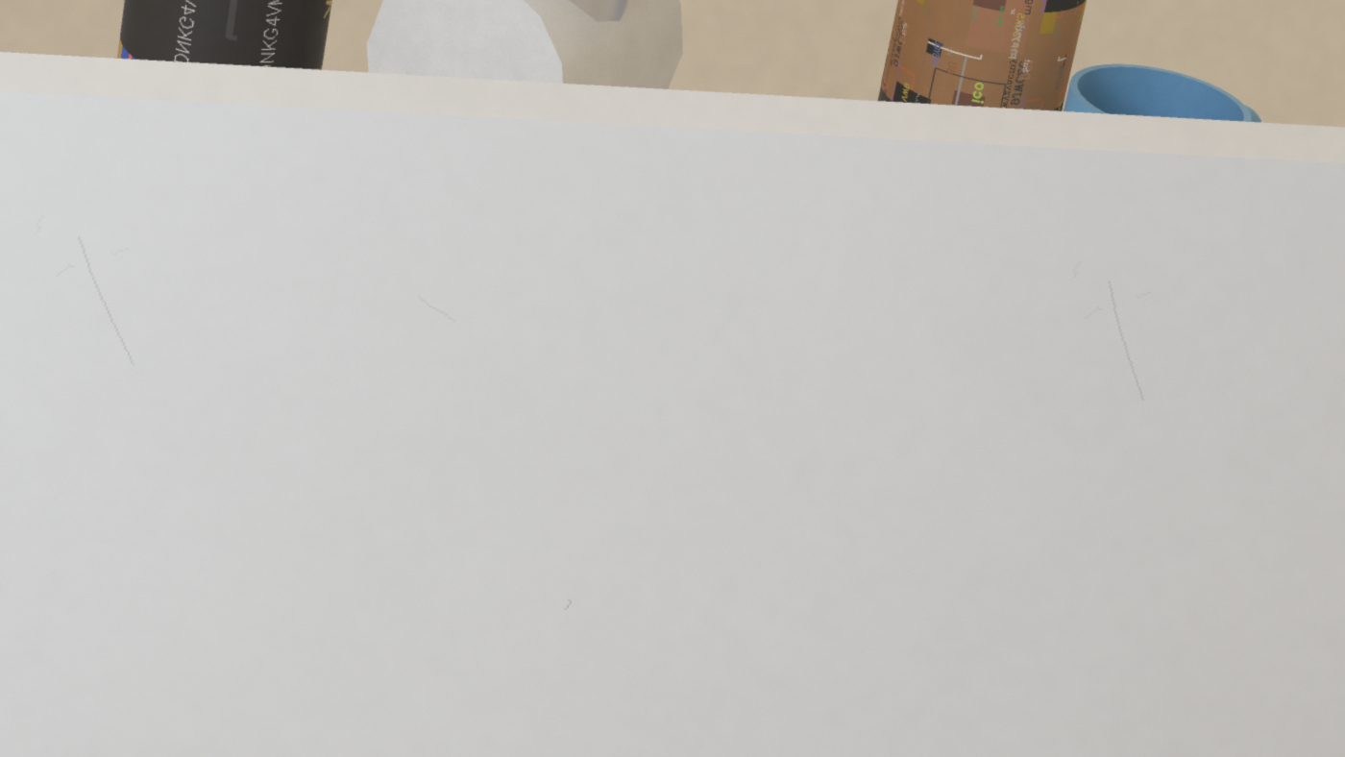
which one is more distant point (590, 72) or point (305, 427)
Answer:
Point (590, 72) is more distant.
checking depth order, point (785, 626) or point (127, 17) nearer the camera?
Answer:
That would be point (785, 626).
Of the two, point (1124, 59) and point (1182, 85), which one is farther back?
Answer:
My answer is point (1124, 59).
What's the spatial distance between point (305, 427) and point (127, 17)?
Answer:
They're about 0.77 m apart.
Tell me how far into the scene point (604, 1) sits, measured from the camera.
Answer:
The camera is 1.61 m from point (604, 1).
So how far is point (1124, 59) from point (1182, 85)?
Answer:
I'd say 2.57 m.
